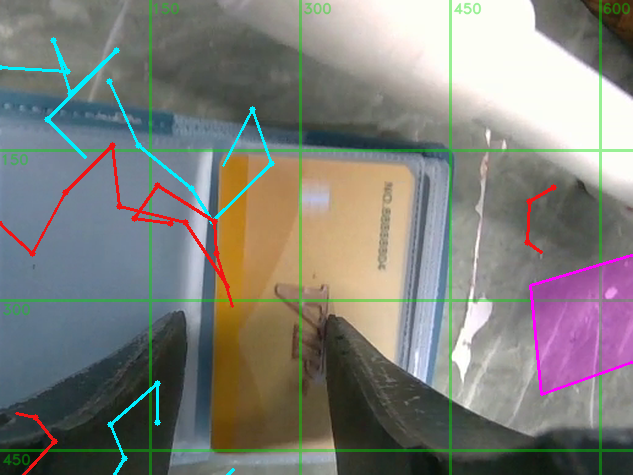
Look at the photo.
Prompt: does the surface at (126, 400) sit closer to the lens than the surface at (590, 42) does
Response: yes

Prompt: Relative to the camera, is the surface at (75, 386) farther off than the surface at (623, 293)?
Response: no

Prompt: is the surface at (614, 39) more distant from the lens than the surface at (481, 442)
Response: yes

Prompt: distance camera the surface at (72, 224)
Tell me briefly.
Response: 0.126 meters, roughly.

